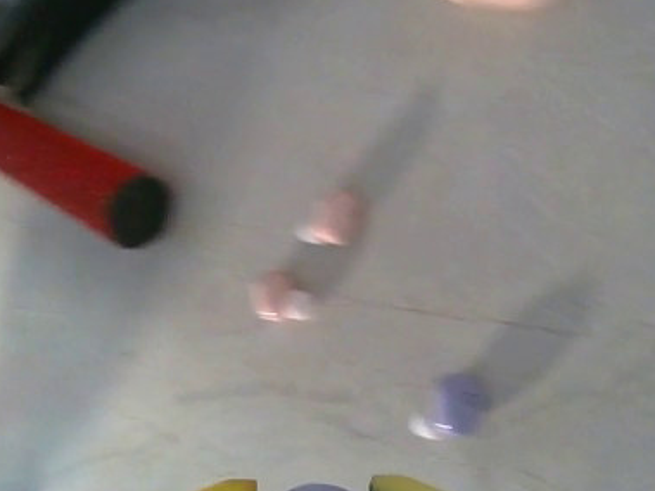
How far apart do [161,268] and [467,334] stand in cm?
16.6

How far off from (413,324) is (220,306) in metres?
0.101

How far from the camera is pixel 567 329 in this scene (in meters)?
0.222

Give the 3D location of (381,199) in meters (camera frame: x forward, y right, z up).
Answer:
(0.267, 0.021, 0.018)

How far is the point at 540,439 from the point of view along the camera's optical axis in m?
0.224

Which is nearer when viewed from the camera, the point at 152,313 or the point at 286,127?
the point at 286,127

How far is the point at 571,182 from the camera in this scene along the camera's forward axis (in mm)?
225

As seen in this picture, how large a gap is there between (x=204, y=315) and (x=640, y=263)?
0.623ft

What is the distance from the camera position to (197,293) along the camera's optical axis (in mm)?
323

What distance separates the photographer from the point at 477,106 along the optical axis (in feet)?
0.810

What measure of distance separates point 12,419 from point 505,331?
321 mm

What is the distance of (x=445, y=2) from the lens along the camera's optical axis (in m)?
0.258

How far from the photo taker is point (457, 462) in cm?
24.0

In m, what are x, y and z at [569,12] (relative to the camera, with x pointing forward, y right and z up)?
(0.230, 0.081, 0.078)

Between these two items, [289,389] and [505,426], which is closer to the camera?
[505,426]

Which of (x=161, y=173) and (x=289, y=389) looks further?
(x=161, y=173)

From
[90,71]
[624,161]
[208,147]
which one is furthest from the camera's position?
[90,71]

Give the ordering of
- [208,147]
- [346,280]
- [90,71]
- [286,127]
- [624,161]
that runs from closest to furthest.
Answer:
1. [624,161]
2. [346,280]
3. [286,127]
4. [208,147]
5. [90,71]

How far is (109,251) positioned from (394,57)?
19.0 centimetres

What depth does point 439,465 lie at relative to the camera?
24.4cm

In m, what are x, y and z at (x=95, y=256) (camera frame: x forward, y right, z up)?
(0.372, -0.129, -0.006)

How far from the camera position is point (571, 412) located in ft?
0.719

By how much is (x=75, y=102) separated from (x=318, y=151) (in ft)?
0.608
